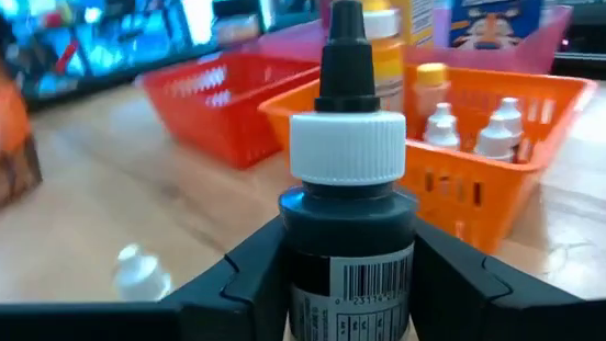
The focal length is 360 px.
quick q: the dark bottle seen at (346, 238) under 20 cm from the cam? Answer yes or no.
yes
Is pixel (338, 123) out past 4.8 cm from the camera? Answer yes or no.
yes
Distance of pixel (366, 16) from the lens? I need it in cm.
21 cm
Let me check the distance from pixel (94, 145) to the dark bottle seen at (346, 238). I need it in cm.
36 cm
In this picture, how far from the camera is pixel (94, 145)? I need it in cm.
36 cm
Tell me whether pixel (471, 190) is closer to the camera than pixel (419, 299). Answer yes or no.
no
